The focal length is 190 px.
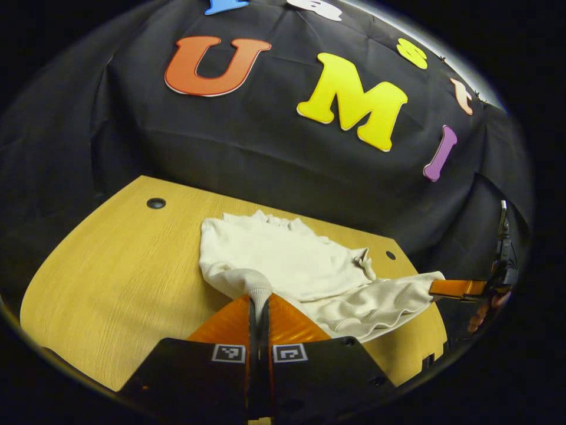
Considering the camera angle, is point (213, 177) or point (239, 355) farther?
point (213, 177)

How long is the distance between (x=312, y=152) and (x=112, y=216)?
1.851 ft

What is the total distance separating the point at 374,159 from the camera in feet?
1.810

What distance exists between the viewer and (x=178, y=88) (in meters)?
0.366

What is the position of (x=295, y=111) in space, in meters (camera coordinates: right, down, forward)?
(0.043, -0.316, 0.455)

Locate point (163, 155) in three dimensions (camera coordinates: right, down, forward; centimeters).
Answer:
(-36.7, -20.7, 47.8)

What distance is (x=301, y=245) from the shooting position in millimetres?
440

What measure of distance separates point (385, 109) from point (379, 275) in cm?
57.3

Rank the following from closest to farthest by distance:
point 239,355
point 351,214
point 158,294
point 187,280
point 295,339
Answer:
point 239,355
point 295,339
point 158,294
point 187,280
point 351,214

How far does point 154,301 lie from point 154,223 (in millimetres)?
209

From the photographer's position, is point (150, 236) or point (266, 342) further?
point (150, 236)

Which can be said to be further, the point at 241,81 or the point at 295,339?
the point at 241,81

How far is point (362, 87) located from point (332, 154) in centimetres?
27.7

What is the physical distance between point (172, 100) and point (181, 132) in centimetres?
12.5

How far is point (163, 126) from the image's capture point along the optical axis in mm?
423

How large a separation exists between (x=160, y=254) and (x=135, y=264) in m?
0.056

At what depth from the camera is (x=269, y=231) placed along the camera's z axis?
445mm

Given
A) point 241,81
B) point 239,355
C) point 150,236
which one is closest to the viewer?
point 239,355

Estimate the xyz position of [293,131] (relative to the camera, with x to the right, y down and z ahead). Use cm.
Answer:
(3.6, -25.7, 48.8)

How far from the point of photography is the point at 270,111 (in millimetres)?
451

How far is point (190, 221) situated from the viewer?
1.324 feet

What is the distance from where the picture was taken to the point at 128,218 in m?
0.316

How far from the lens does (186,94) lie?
0.384m
